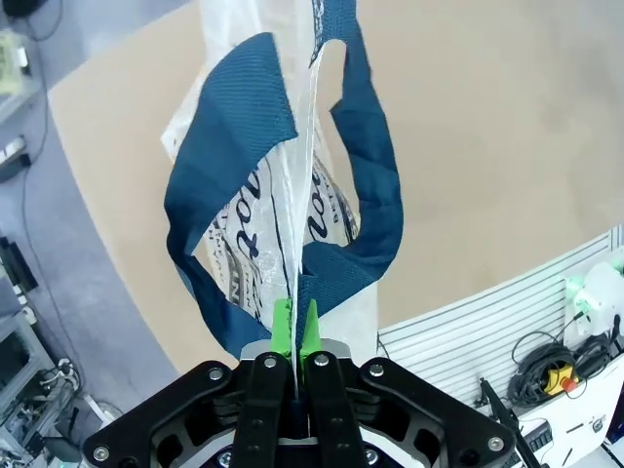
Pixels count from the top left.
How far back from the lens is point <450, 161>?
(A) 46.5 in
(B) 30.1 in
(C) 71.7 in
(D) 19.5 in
D

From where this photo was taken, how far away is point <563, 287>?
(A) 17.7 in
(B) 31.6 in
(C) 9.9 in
B

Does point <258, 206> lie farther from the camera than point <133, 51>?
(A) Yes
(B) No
B

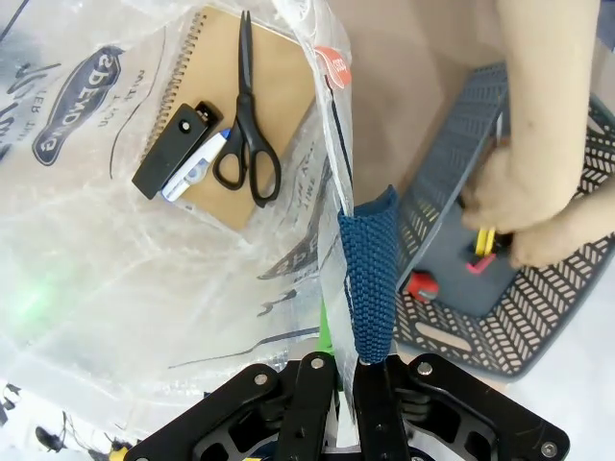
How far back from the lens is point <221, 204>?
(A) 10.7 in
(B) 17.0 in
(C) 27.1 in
A

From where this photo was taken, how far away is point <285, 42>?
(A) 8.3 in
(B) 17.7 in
A

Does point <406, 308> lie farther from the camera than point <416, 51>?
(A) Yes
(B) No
A

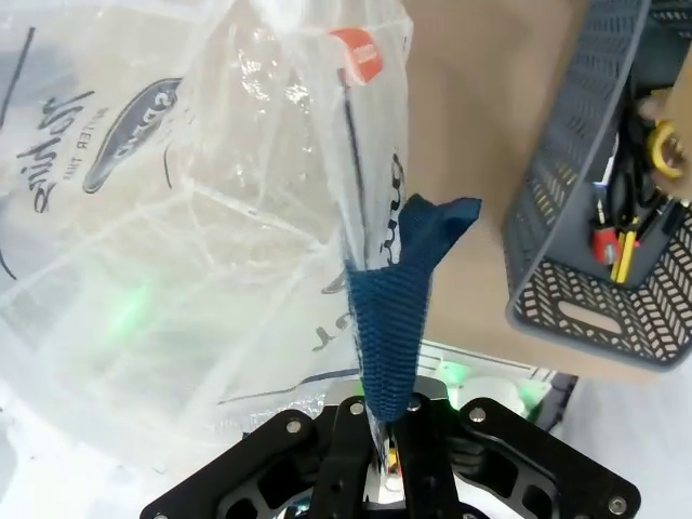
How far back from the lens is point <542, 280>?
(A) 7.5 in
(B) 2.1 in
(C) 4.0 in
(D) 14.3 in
D

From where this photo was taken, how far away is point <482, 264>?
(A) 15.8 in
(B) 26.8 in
A

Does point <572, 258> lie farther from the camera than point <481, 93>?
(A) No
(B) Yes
B

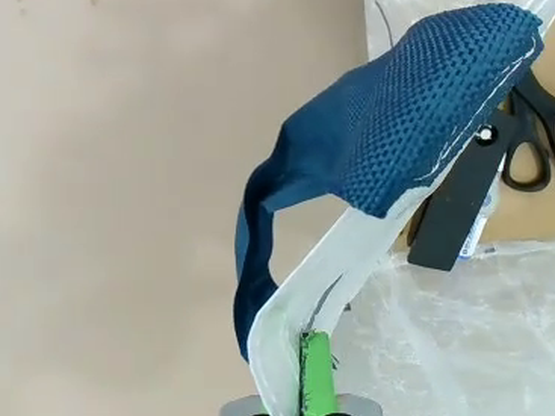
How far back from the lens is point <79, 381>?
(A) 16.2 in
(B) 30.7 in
A

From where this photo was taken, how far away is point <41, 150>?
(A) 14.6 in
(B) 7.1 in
A

